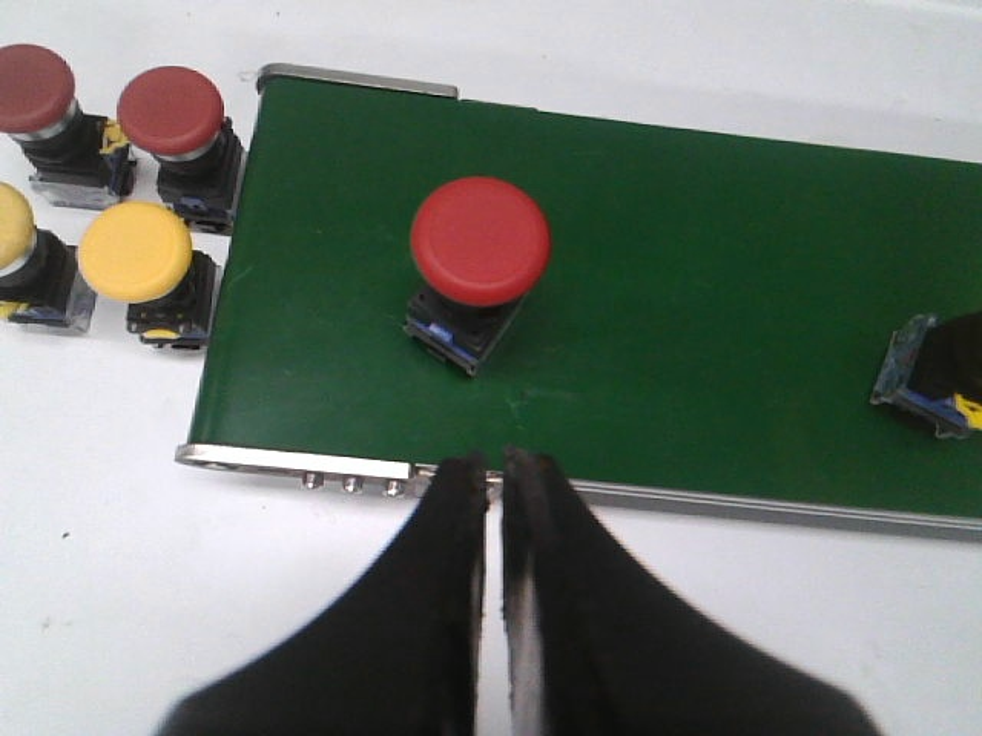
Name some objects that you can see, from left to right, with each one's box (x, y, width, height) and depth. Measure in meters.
- red push button: [0, 44, 75, 89], 0.281 m
- yellow push button: [0, 182, 35, 88], 0.265 m
- yellow push button: [78, 202, 114, 102], 0.265 m
- red push button: [118, 66, 106, 90], 0.283 m
- green tray: [178, 64, 804, 471], 0.285 m
- red push button: [411, 176, 140, 131], 0.210 m

